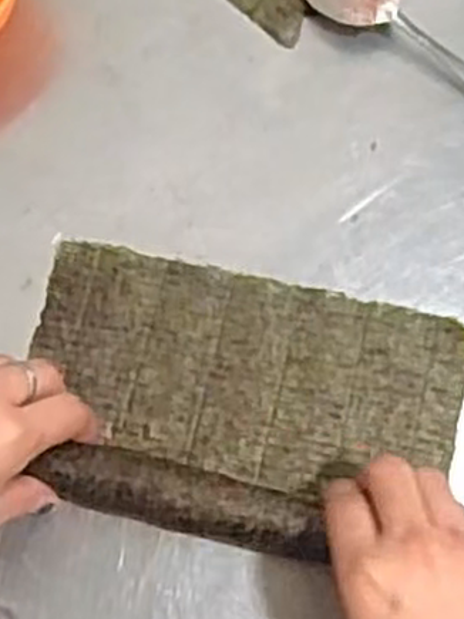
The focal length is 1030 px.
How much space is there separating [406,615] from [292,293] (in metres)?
0.17

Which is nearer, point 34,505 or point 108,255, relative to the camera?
point 34,505

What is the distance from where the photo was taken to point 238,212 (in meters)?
0.50

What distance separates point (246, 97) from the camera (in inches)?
20.22

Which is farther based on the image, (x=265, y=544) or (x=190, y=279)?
(x=190, y=279)

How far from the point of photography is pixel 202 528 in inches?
17.39

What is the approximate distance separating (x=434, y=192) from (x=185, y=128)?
12.8 cm

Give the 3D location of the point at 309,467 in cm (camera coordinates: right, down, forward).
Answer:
(3.5, 7.1, 46.9)

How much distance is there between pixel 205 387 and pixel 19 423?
108 mm

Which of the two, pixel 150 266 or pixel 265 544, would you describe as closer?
pixel 265 544

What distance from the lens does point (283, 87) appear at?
51.5 centimetres

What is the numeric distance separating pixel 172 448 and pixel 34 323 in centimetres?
8.9

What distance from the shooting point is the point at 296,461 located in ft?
1.54

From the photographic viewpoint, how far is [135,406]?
0.48 m

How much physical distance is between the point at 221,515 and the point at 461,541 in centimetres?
10.3

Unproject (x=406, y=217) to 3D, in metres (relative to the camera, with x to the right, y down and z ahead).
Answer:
(0.085, -0.045, 0.498)

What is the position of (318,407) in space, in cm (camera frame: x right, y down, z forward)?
(4.0, 4.5, 47.5)

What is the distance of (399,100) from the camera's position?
51.3 centimetres

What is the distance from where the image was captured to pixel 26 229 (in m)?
0.50

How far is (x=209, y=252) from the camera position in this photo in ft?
1.63
